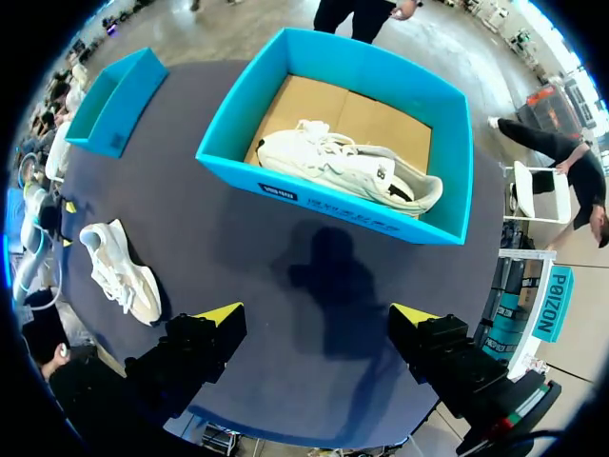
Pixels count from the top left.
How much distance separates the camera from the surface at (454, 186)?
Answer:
I'd estimate 26.7cm.
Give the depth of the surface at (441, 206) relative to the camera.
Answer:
Estimated at 29.9cm.
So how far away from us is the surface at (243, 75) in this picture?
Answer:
The surface at (243, 75) sits about 20.6cm away.
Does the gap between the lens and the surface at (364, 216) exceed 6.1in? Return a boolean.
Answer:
true
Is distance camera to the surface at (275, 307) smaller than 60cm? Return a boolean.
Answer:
true
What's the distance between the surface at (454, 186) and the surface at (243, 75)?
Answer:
roughly 36.8cm
